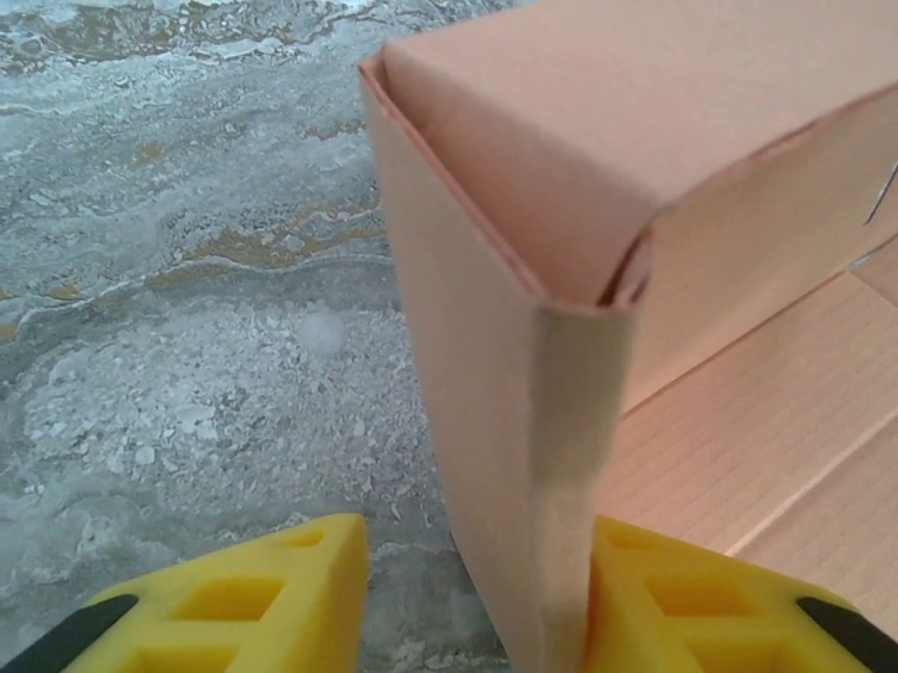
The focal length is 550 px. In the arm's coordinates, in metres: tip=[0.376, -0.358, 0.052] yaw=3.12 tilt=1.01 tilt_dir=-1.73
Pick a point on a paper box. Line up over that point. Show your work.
Paper box: pixel (590, 154)
Spot straight below the gripper: (463, 544)
Offset right in the picture ~ -0.002 m
Offset up in the picture ~ 0.020 m
Picture right, in the arm's axes = (cos(yaw), sin(yaw)) = (cos(3.12), sin(3.12)) = (-1.000, 0.022)
Picture up, in the arm's axes = (-sin(yaw), cos(yaw)) = (-0.022, -1.000)
Move = offset right * picture right + offset up * picture up = -0.002 * (-1.000, 0.022) + 0.020 * (-0.022, -1.000) = (0.002, -0.020) m
Target = tip + move = (0.376, -0.358) + (0.002, -0.020) = (0.378, -0.378) m
Length of the move = sqrt(0.002**2 + (-0.020)**2) = 0.02010 m
Lined up already (within 0.02 m)? 0.02010 >= 0.02, so no
